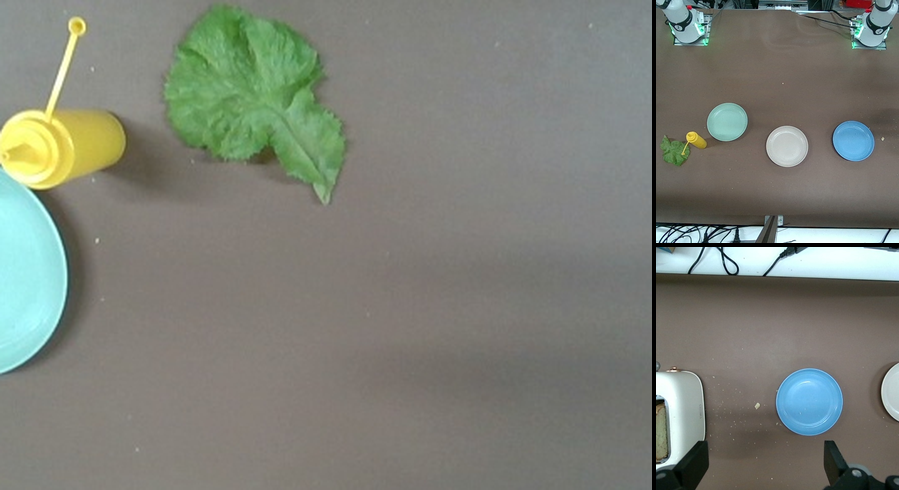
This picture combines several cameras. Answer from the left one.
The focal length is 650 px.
> Farther one, the ruffled green lettuce leaf @ [250, 91] or the yellow squeeze bottle @ [61, 145]?
The ruffled green lettuce leaf
> Quick check: width of the ruffled green lettuce leaf @ [250, 91]? Use cm.
Around 14.4 cm
> what is distance between the yellow squeeze bottle @ [61, 145] and the ruffled green lettuce leaf @ [250, 91]
Use cm.
Around 17.4 cm
